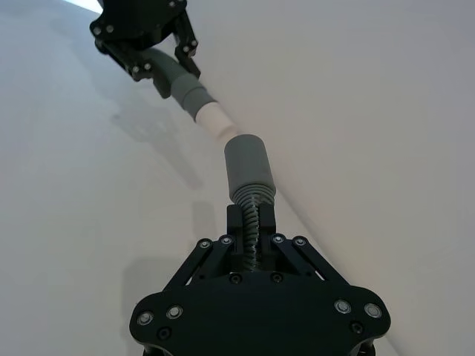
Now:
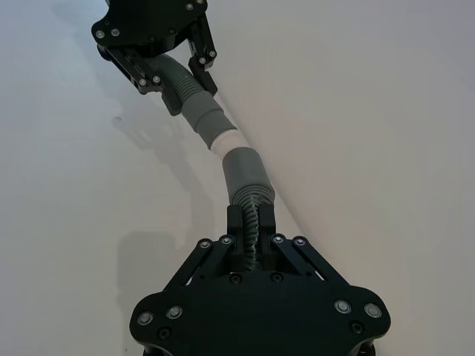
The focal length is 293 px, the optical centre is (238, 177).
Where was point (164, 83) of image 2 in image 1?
[154, 69]
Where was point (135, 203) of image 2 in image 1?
[135, 183]
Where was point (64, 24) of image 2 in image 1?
[60, 35]
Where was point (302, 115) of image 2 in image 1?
[283, 102]
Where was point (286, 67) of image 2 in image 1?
[266, 60]
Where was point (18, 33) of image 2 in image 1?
[19, 45]
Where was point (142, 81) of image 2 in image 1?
[135, 68]
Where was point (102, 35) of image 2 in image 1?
[98, 32]
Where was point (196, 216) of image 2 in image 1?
[191, 193]
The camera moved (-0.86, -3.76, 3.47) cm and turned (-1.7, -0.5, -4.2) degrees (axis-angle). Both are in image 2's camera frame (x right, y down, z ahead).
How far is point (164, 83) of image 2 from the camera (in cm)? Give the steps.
Same point in image 1: (154, 69)
Lens distortion: small
Without the rotation = (154, 69) rotated by (1.7, 0.5, 4.2) degrees = (164, 53)
Parallax in y = 53 - 83 = -30 px
Pixels from centre = 53 - 177 = -124 px
Depth = (focal length × move down - pixels from centre × move ahead) / parallax = (293 × (-3.76) - (-124) × 3.47) / (-30) = (-1101.68 - (-430.28)) / (-30) = -671.4 / (-30) = 22.4 cm
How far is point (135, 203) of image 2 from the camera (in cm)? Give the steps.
Same point in image 1: (135, 183)
Lens distortion: small
Without the rotation = (135, 183) rotated by (1.7, 0.5, 4.2) degrees = (138, 167)
Parallax in y = 167 - 203 = -36 px
Pixels from centre = 167 - 177 = -10 px
Depth = (focal length × move down - pixels from centre × move ahead) / parallax = (293 × (-3.76) - (-10) × 3.47) / (-36) = (-1101.68 - (-34.7)) / (-36) = -1066.98 / (-36) = 29.6 cm
